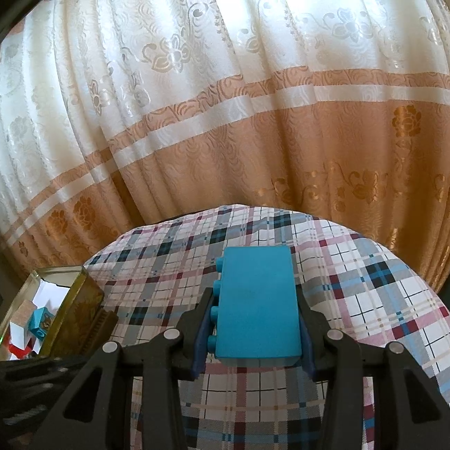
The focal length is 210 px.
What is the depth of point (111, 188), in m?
0.369
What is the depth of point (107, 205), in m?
0.386
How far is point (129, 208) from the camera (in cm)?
41.4
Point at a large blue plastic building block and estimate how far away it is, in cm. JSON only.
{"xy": [257, 307], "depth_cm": 9.6}
